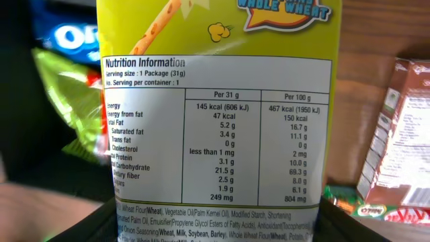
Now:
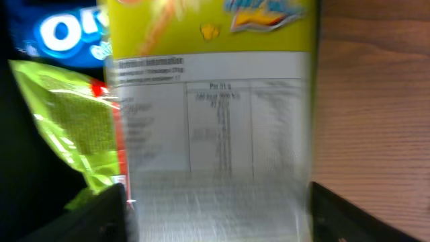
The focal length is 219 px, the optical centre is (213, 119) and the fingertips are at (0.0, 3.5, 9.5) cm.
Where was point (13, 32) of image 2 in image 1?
[36, 28]
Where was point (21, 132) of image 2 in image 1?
[36, 96]
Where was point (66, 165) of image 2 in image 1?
[64, 123]
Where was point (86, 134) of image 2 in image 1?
[82, 105]
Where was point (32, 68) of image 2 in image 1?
[47, 56]
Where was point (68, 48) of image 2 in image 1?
[74, 48]
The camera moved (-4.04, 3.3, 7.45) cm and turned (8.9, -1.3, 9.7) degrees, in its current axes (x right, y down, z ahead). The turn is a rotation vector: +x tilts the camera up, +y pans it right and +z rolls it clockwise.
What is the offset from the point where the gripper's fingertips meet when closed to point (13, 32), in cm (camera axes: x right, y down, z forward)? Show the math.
Same point in image 1: (36, 28)
Lens distortion: small
Without the rotation = (36, 28) rotated by (-8.9, 1.3, -9.7) degrees = (42, 95)
Shift in y = 95 − 32 = 63 px
Pixels from centre = 95 − 119 = -24 px
Depth = (focal length × move down − pixels from centre × move ahead) ÷ shift = (219 × 3.3 − (-24) × 7.45) ÷ 63 = (722.7 − (-178.8)) ÷ 63 = 901.5 ÷ 63 = 14.3 cm
Right of the camera ≈ -13.2 cm
Down from the camera ≈ -5.8 cm
From the fingertips = (right, down, depth) − fingertips = (-13.2, -5.8, 14.3) − (0.0, 3.5, 9.5) = (-13.2, -9.3, 4.8) cm
If I closed now, would that point be between the fingertips? no
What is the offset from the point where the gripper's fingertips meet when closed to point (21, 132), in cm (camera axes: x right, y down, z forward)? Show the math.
Same point in image 1: (36, 96)
Lens distortion: small
Without the rotation = (36, 96) rotated by (-8.9, 1.3, -9.7) degrees = (45, 159)
Shift in y = 159 − 132 = 27 px
Pixels from centre = 159 − 119 = 40 px
Depth = (focal length × move down − pixels from centre × move ahead) ÷ shift = (219 × 3.3 − 40 × 7.45) ÷ 27 = (722.7 − 298) ÷ 27 = 424.7 ÷ 27 = 15.7 cm
Right of the camera ≈ -14.0 cm
Down from the camera ≈ 0.9 cm
From the fingertips = (right, down, depth) − fingertips = (-14.0, 0.9, 15.7) − (0.0, 3.5, 9.5) = (-14.0, -2.6, 6.2) cm
If I closed now, would that point be between the fingertips? no
